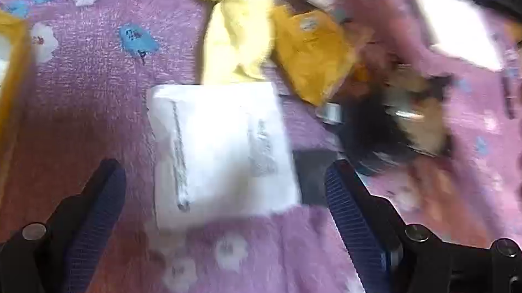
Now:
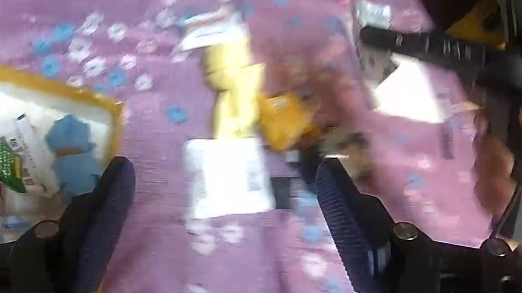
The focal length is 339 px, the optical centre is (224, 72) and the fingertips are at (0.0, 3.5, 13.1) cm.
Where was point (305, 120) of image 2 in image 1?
[348, 55]
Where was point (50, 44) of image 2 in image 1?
out of view
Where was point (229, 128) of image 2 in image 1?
[226, 63]
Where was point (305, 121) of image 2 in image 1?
[349, 56]
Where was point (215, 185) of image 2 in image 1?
[201, 168]
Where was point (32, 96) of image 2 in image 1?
out of view
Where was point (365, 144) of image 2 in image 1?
[442, 94]
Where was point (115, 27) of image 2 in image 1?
out of view
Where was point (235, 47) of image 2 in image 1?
out of view
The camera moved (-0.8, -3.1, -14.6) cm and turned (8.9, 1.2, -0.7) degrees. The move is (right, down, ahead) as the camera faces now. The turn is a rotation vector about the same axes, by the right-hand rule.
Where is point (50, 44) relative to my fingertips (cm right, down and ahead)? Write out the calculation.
Match in image 1: out of view, so can't triangulate
Estimated depth: about 31.7 cm
Right of the camera: about -17.9 cm
Down from the camera: about -2.9 cm
From the fingertips = (right, down, depth) - fingertips = (-17.9, -2.9, 31.7) - (0.0, 3.5, 13.1) = (-17.9, -6.4, 18.6) cm
Between the fingers? no
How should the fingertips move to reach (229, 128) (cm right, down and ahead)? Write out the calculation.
Match in image 1: (226, 63)
Lens distortion: small
Corrected for the turn = (226, 63) rotated by (-8.9, -1.2, 0.7) degrees = (219, 116)
Shift in y = 116 - 128 = -12 px
Pixels from centre = 116 - 72 = 44 px
Depth = (focal length * move down - pixels from centre * move ahead) / shift = (339 * (-3.1) - 44 * (-14.6)) / (-12) = (-1050.9 - (-642.4)) / (-12) = -408.5 / (-12) = 34.0 cm
Right of the camera = (x - centre x) * depth / focal length = (229 - 224) * 34.0 / 339 = 0.5 cm
Down from the camera = (y - centre y) * depth / focal length = (128 - 72) * 34.0 / 339 = 5.6 cm
From the fingertips = (right, down, depth) - fingertips = (0.5, 5.6, 34.0) - (0.0, 3.5, 13.1) = (0.5, 2.1, 20.9) cm
Between the fingers? no
